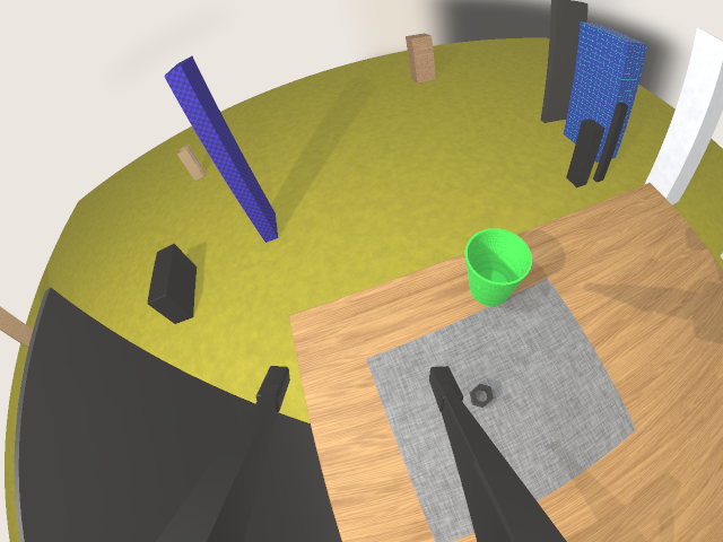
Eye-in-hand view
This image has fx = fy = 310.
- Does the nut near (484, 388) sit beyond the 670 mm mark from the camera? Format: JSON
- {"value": false}
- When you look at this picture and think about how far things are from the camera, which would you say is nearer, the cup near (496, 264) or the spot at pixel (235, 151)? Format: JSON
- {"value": "cup near (496, 264)"}
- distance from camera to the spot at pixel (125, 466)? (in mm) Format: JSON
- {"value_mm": 290}
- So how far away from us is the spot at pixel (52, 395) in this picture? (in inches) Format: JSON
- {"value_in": 8.8}
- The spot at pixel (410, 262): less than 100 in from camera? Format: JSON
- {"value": true}
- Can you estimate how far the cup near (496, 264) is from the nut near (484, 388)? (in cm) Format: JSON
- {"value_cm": 18.1}
